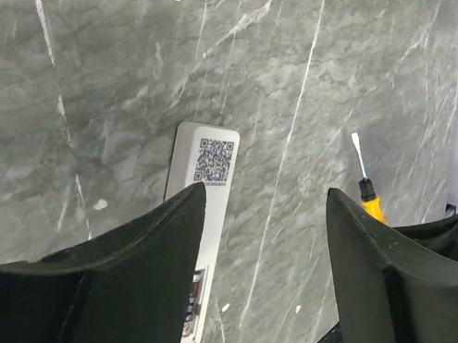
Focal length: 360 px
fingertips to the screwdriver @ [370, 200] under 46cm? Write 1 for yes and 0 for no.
1
